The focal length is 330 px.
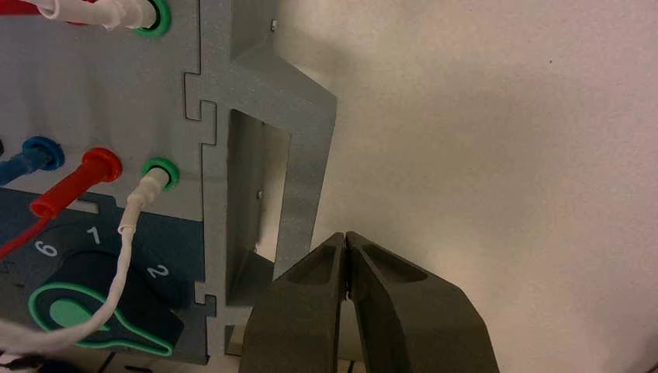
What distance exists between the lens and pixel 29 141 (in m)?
0.126

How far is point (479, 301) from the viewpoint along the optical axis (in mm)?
274

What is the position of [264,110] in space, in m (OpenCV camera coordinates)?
(-0.022, -0.029, 0.122)

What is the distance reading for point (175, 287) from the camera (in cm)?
16.5

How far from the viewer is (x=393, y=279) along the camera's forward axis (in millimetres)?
92

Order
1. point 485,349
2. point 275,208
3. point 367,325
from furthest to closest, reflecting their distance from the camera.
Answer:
point 275,208 > point 367,325 > point 485,349

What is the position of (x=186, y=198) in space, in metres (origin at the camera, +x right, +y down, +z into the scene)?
(-0.058, 0.004, 0.140)

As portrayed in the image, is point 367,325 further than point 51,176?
No

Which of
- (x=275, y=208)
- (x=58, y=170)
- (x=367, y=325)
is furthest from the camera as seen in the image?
(x=275, y=208)

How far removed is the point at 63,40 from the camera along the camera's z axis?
111 millimetres

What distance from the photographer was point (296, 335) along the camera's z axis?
0.070 meters

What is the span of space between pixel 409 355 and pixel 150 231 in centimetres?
12.7

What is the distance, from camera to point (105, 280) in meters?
0.150

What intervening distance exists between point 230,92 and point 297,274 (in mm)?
69

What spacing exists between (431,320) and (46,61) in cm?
14.8

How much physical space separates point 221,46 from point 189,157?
0.045 metres

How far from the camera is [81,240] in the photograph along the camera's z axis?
0.154 metres

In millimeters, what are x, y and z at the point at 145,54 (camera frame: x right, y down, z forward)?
(-61, -46, 112)

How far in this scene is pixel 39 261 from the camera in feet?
0.530

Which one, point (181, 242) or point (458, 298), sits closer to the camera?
point (458, 298)

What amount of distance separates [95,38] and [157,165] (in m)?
0.047

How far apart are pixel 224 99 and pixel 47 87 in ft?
0.212
